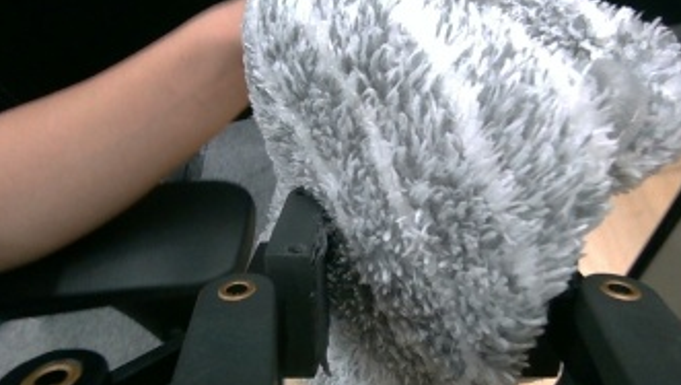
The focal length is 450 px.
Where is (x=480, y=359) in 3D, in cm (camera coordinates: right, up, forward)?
(2.5, -2.9, 7.7)

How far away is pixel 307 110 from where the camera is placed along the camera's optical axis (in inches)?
3.20

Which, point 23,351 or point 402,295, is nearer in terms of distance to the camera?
point 402,295

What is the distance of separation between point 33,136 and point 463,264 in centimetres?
30.0

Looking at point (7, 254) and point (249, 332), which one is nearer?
point (249, 332)

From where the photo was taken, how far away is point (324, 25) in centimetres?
7.6

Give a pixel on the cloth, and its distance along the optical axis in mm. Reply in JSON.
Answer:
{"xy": [463, 184], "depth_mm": 70}

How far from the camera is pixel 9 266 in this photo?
0.32m

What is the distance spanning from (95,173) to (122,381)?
262 mm

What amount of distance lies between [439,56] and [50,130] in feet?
0.95

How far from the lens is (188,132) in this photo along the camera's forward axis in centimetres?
29.3

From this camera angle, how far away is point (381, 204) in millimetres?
78

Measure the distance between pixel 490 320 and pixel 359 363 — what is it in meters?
0.03

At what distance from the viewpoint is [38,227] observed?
0.976 ft

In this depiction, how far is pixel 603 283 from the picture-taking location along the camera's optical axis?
0.232 feet

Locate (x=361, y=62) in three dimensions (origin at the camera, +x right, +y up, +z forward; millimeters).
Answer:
(4, 21, 74)

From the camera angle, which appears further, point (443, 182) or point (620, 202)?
point (620, 202)

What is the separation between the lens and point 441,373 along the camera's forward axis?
8.3 cm
